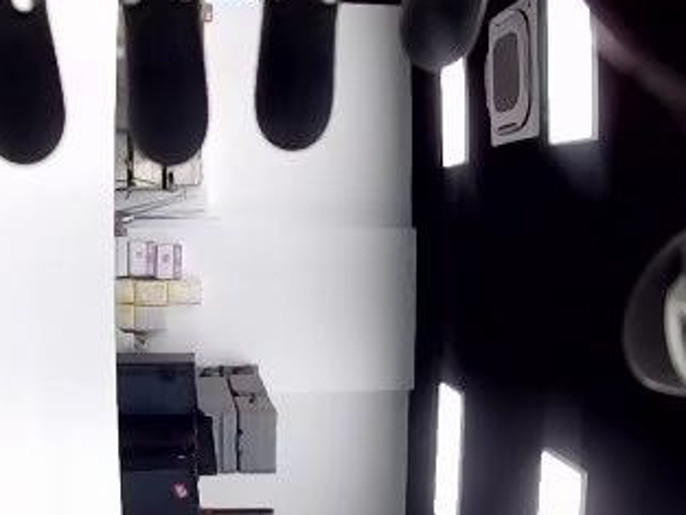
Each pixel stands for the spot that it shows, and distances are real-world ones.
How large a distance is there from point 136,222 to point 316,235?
0.912 m

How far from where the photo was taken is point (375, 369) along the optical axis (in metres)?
4.769

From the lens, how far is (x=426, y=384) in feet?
15.686

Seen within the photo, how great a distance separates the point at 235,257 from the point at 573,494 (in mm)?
2000

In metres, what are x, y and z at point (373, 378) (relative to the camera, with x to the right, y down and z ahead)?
(0.162, 0.627, 4.769)

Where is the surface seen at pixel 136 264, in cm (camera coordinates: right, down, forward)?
(-99.4, 2.9, 436.9)

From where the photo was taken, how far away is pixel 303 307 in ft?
15.230

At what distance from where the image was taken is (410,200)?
4.828m

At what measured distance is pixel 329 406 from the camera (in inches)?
184.96

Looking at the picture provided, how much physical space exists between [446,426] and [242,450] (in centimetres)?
121.4

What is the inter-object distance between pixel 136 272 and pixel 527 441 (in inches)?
78.97

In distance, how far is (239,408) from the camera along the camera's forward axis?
152.65 inches

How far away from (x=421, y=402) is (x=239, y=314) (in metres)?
1.076

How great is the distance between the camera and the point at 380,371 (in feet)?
15.682

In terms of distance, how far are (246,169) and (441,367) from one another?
4.628 ft

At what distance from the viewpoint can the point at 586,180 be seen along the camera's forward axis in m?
3.734

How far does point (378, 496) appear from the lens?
4.790 meters

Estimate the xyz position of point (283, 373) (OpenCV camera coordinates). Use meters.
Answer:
(-0.297, 0.585, 4.615)
